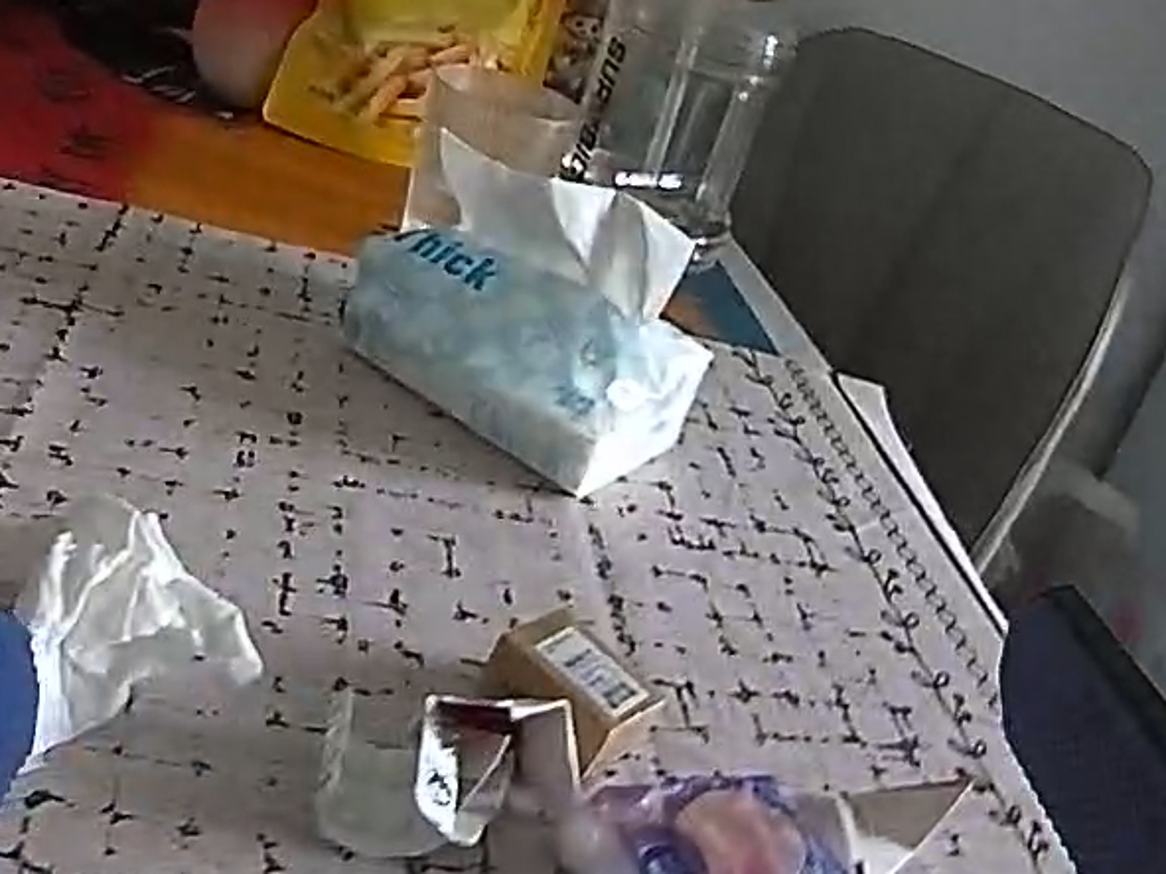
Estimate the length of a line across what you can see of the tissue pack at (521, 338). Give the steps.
True size ≈ 7.5 cm
Edge pixels: (477, 431), (554, 271)
Apparent size = √((554 - 477)² + (431 - 271)²) = 178 px
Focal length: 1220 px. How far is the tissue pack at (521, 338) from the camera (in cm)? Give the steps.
Depth = focal length · true size / apparent size = 1220 · 7.5 / 178 = 51.4 cm
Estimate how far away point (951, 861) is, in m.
0.346
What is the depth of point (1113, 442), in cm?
137.0
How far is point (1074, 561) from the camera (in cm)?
129.3
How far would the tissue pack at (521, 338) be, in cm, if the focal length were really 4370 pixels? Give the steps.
Depth = focal length · true size / apparent size = 4370 · 7.5 / 178 = 184.1 cm
